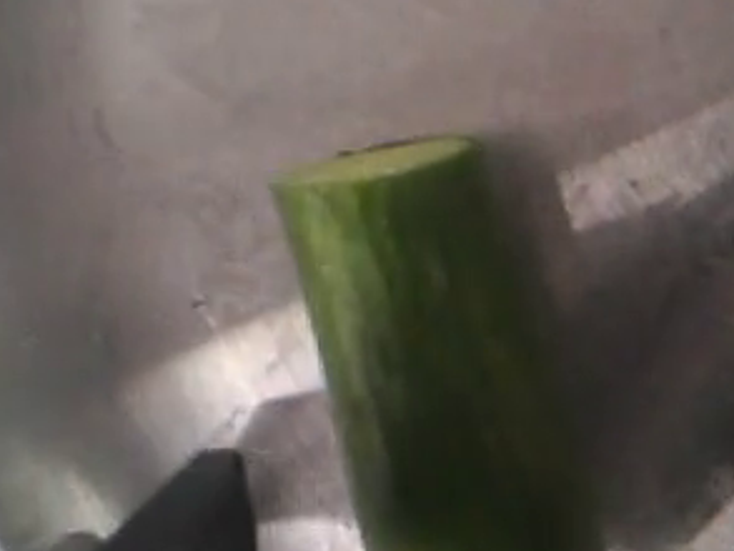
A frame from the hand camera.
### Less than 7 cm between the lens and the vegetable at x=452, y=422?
No.

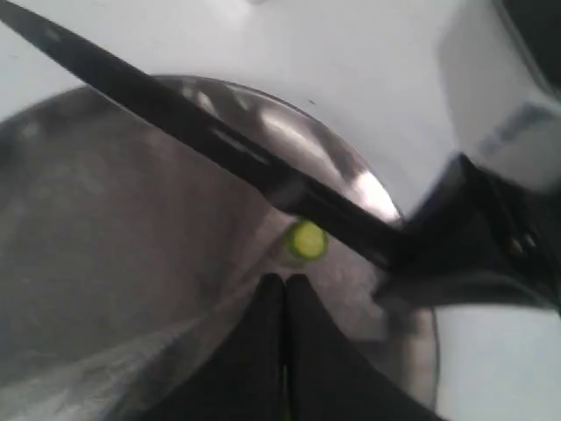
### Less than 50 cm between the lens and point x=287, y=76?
Yes.

